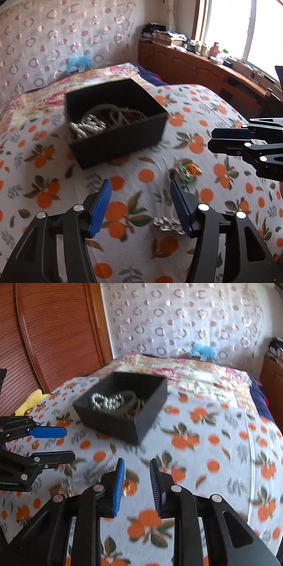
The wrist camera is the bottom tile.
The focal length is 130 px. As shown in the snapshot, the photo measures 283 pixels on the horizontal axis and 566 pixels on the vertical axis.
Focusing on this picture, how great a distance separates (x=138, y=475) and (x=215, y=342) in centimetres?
203.1

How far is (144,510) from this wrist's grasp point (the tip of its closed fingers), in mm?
61

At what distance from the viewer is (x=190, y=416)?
0.771 feet

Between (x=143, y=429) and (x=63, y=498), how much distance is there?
0.15m

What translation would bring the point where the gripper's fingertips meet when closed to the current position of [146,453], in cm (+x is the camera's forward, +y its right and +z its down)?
(6.5, 1.1, 0.1)

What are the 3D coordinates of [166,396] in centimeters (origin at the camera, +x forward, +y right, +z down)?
(25.6, 4.8, -5.5)

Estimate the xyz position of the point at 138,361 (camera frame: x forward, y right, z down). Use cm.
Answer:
(126.3, -2.2, -64.8)

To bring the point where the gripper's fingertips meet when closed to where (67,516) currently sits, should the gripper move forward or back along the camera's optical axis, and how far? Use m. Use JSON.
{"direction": "back", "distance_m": 0.071}

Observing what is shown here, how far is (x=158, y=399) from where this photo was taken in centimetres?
22.0

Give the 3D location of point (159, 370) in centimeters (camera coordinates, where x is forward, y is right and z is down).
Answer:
(108.5, 16.0, -46.6)

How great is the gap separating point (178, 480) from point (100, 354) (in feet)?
4.68

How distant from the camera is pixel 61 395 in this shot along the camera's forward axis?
0.37 metres

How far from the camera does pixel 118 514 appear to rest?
135 millimetres

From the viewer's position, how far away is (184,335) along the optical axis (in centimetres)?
153.6

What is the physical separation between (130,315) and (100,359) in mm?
1067

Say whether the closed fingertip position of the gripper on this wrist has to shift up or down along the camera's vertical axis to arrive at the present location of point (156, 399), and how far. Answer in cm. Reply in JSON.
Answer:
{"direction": "up", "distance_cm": 8.2}

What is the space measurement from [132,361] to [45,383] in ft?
2.76

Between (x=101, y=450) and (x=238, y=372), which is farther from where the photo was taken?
(x=238, y=372)

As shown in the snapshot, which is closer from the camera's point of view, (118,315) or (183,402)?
(183,402)

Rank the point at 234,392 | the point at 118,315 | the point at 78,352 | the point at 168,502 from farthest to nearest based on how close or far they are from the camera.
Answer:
1. the point at 118,315
2. the point at 78,352
3. the point at 234,392
4. the point at 168,502

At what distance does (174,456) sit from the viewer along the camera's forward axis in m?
0.18

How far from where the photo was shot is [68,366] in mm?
917

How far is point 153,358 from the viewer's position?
1291 millimetres

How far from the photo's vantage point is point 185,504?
0.199 feet

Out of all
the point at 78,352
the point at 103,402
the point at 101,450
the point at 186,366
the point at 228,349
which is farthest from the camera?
the point at 228,349

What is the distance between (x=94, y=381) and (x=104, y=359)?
1.11 meters

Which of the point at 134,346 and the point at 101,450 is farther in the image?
the point at 134,346
